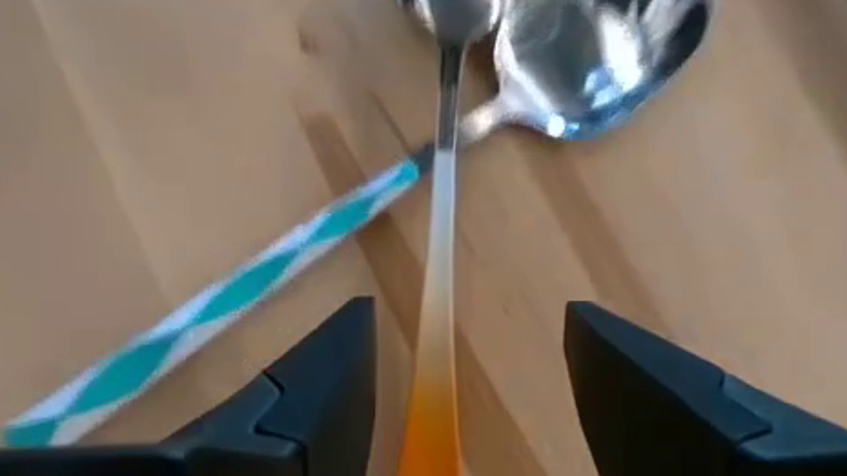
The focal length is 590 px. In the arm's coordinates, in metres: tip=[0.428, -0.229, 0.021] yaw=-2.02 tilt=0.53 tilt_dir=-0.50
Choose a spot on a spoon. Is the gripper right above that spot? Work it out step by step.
Spoon: pixel (598, 37)
Spot straight below the gripper: (472, 323)
Error right in the image ≈ 0.027 m
Error up in the image ≈ 0.063 m
Image right, in the arm's axes = (cos(yaw), sin(yaw)) = (cos(-2.02), sin(-2.02)) = (-0.434, -0.901)
Image up, in the arm's axes = (-sin(yaw), cos(yaw)) = (0.901, -0.434)
Move = error right × image right + error up × image up = 0.027 × (-0.434, -0.901) + 0.063 × (0.901, -0.434) = (0.045, -0.052) m
Target = tip + move = (0.428, -0.229) + (0.045, -0.052) = (0.473, -0.281) m
Length of the move = √(0.045² + (-0.052)²) = 0.069 m
Lined up (within 0.02 m)? 0.069 ≥ 0.02, so no
